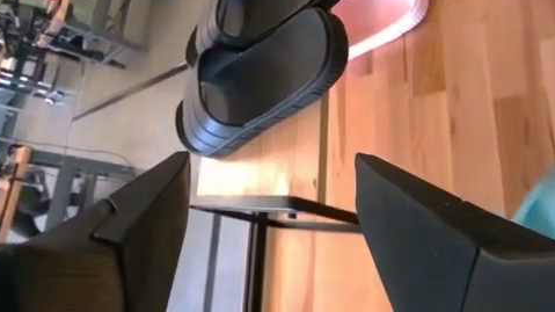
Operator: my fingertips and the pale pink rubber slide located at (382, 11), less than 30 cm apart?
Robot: no
